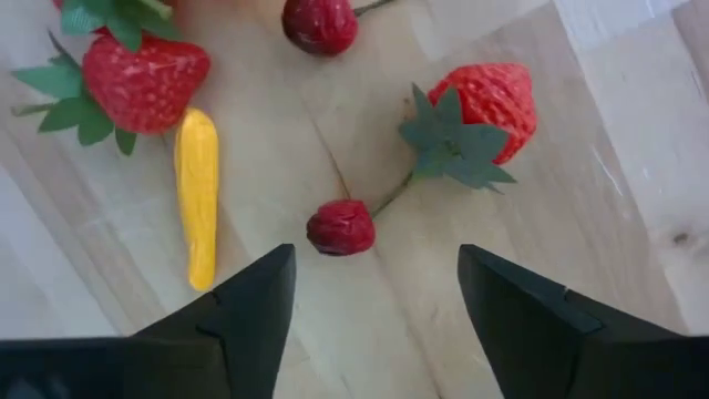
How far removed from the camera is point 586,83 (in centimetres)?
11.9

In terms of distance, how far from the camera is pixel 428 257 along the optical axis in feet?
0.44

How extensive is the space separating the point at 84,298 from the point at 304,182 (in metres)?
0.10

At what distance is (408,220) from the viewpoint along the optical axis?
132 millimetres

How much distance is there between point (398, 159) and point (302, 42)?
0.162ft

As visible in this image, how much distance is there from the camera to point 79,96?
10.7cm

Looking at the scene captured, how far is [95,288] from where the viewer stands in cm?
14.6

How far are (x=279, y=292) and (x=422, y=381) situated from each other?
9.0 centimetres

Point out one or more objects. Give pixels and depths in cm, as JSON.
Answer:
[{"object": "dimpled strawberry", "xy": [478, 105], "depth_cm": 9.5}, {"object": "small dark red berry", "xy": [340, 226], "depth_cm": 11.6}]

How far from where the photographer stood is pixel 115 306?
14.7 centimetres

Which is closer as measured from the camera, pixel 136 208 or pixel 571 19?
pixel 571 19

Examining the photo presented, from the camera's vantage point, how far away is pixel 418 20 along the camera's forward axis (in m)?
0.12

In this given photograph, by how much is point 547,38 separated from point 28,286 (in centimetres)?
22.0

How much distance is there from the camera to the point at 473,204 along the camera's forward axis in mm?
129

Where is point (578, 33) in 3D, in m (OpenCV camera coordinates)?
(0.074, -0.054, 0.117)

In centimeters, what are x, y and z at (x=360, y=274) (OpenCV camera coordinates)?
(0.3, 2.9, 13.7)

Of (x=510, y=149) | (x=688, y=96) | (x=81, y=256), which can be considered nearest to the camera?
(x=510, y=149)

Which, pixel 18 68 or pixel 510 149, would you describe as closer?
pixel 510 149
